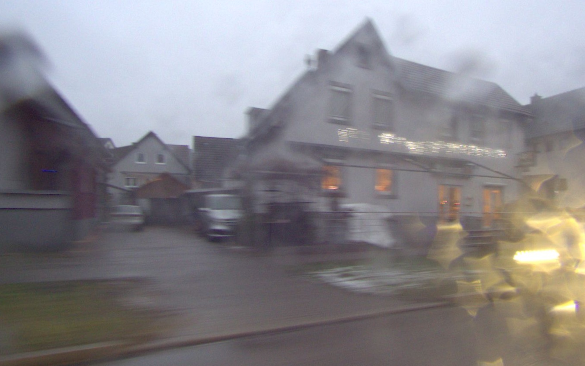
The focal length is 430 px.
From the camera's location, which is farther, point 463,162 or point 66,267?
point 463,162

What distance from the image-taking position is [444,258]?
10.2 m

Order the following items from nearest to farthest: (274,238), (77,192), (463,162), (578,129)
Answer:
(274,238)
(77,192)
(463,162)
(578,129)

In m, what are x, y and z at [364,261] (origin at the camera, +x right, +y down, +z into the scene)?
(1.69, 1.75, 9.78)

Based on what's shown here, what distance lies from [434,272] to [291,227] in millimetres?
5914

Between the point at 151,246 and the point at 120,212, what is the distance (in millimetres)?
11695

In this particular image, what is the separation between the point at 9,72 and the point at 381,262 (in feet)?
36.2

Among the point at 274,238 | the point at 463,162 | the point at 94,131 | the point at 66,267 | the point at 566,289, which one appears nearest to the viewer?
the point at 566,289

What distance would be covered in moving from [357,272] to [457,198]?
47.3ft

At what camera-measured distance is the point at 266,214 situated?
41.5 ft

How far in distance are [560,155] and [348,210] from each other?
24.6 m

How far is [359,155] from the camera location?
17.9 meters

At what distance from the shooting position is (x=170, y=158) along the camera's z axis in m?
51.2

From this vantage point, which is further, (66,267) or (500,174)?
(500,174)

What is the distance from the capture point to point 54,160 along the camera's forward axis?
17194 mm

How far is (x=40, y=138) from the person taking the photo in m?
17.0

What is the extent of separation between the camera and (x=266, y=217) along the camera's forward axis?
41.9 ft

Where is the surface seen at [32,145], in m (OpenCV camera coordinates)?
(-9.87, -1.34, 16.85)

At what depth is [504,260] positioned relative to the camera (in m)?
9.91

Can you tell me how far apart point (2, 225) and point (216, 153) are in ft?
114

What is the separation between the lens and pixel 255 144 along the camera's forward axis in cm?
2095

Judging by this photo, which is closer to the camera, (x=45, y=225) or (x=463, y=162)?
(x=45, y=225)

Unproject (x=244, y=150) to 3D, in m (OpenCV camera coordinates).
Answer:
(-2.35, -1.52, 21.36)
